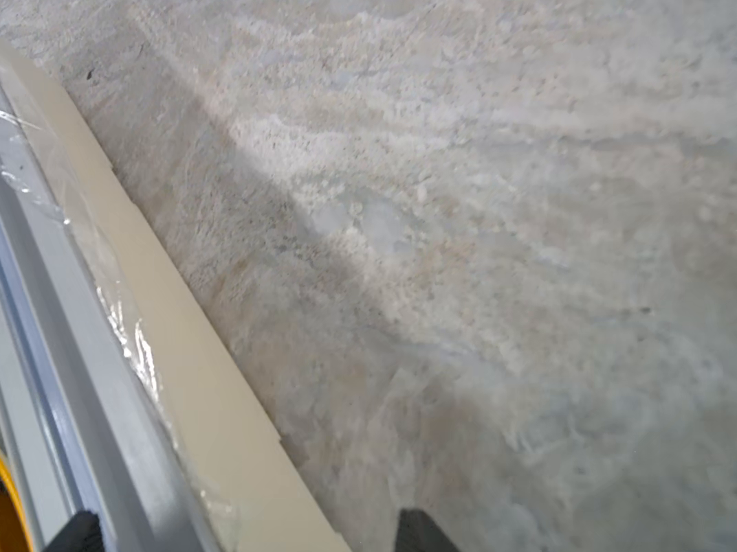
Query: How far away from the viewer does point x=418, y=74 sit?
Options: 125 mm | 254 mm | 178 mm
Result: 178 mm
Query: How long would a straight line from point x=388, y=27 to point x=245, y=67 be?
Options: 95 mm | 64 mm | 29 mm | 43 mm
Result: 64 mm
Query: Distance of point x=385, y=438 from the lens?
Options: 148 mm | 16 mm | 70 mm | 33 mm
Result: 148 mm
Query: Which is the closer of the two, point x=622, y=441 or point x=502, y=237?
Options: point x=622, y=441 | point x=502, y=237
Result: point x=622, y=441
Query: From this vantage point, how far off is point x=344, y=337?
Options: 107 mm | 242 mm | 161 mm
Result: 161 mm
